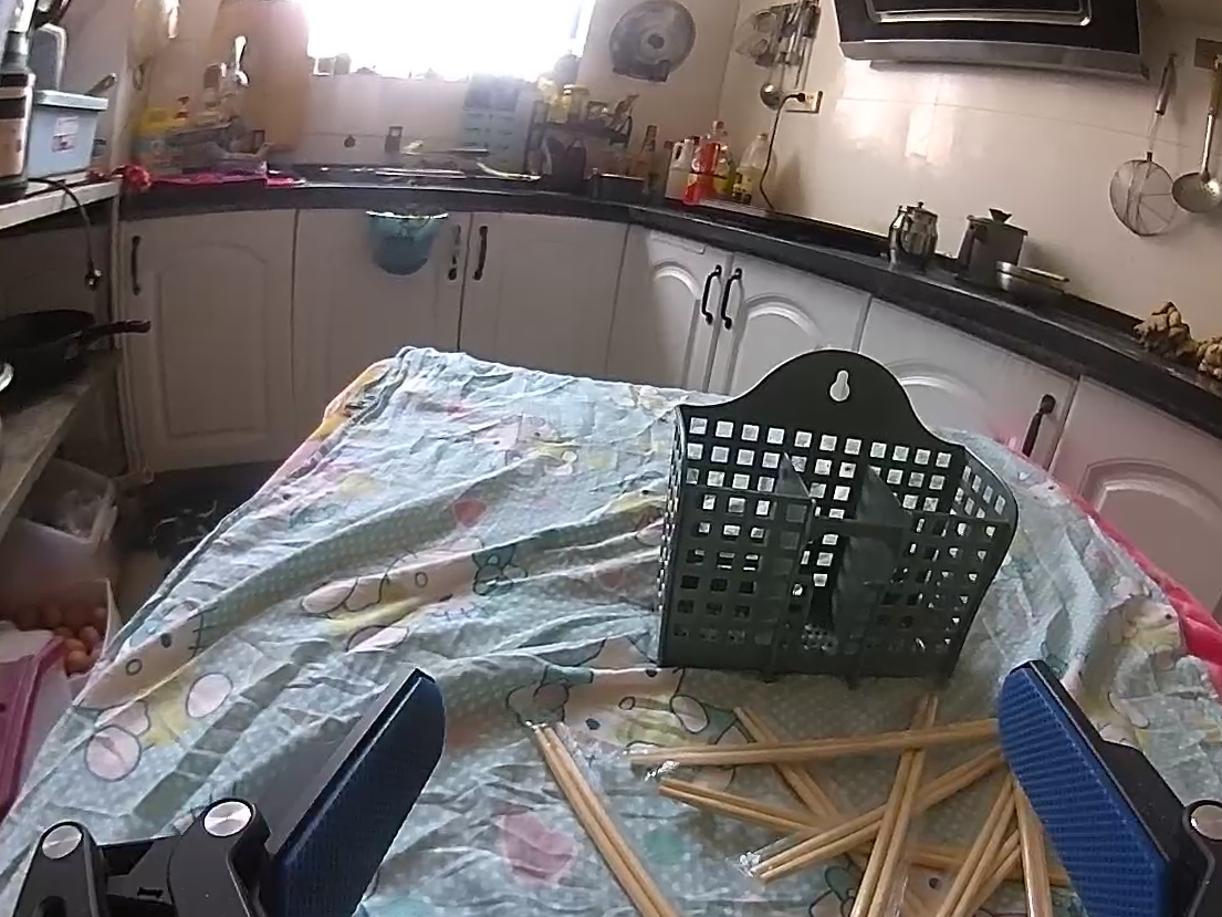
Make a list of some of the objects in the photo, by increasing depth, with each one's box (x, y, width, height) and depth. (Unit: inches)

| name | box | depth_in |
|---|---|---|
| wooden chopsticks | [754, 752, 248, 130] | 9.7 |
| wooden chopsticks | [628, 719, 370, 48] | 12.2 |
| dark green plastic basket | [658, 351, 359, 328] | 12.4 |
| metal strainer | [1109, 54, 70, 182] | 41.9 |
| metal kettle | [958, 208, 69, 78] | 50.3 |
| metal kettle | [888, 201, 50, 69] | 52.5 |

